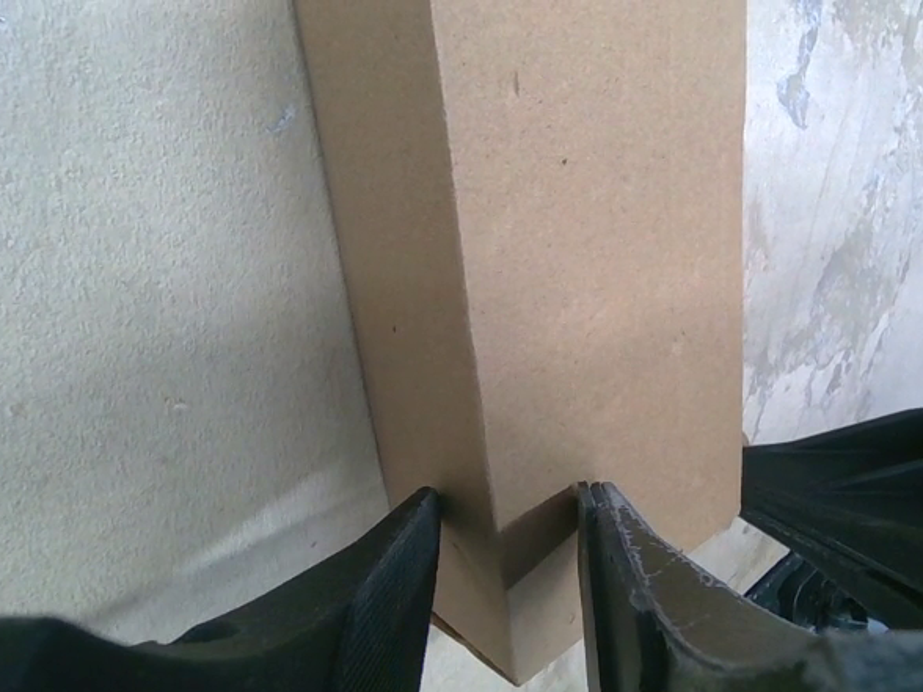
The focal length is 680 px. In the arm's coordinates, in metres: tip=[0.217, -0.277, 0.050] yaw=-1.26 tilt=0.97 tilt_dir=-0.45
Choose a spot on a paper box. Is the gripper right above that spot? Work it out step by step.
Paper box: pixel (569, 236)
Going straight down, the gripper lands at: (517, 493)
Offset right in the image ≈ 0.002 m
Offset up in the image ≈ 0.055 m
Image right, in the arm's axes = (cos(yaw), sin(yaw)) = (cos(-1.26), sin(-1.26)) = (0.306, -0.952)
Image up, in the arm's axes = (-sin(yaw), cos(yaw)) = (0.952, 0.306)
Move = offset right * image right + offset up * image up = 0.002 * (0.306, -0.952) + 0.055 * (0.952, 0.306) = (0.053, 0.015) m
Goal = tip + move = (0.217, -0.277) + (0.053, 0.015) = (0.270, -0.262) m
Distance to move = sqrt(0.053^2 + 0.015^2) = 0.055 m
Lined up (within 0.02 m)? 0.055 >= 0.02, so no
